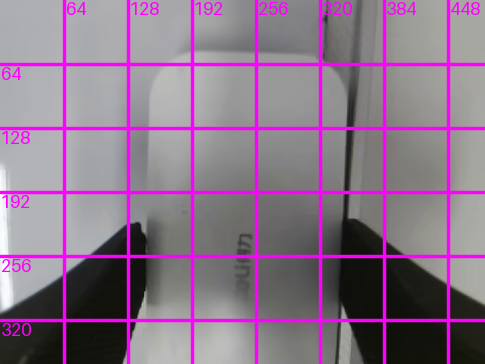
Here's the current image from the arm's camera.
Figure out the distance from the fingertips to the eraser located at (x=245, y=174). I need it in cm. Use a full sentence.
The eraser located at (x=245, y=174) sits 2.7 cm from the gripper's fingertips.

